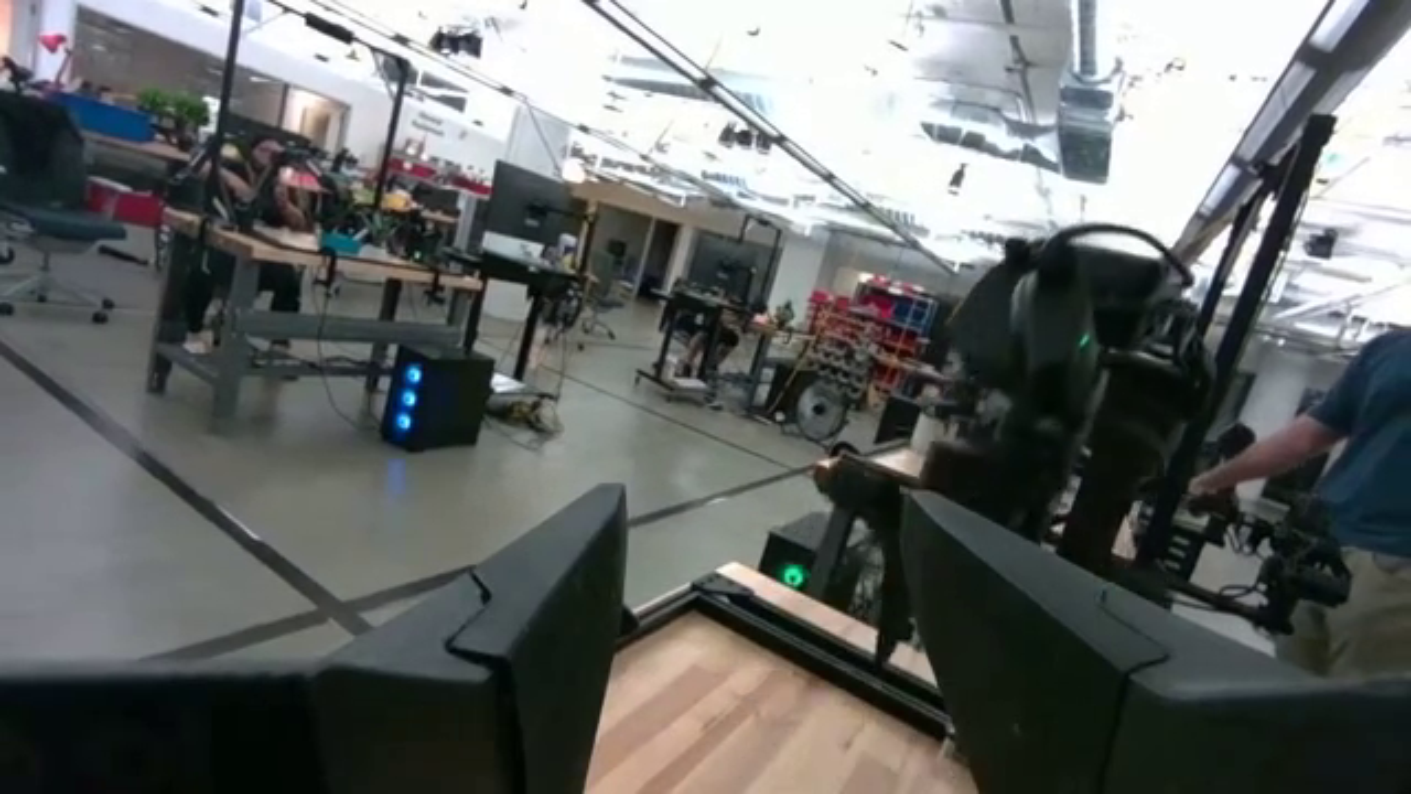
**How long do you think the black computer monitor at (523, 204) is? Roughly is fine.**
Somewhere around 62cm.

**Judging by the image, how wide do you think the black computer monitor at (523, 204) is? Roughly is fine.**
Just about 42cm.

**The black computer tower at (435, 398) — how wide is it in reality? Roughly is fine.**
The black computer tower at (435, 398): about 47cm.

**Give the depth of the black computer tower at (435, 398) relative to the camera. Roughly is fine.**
The black computer tower at (435, 398) sits about 361cm away.

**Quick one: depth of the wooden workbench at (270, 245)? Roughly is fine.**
293cm.

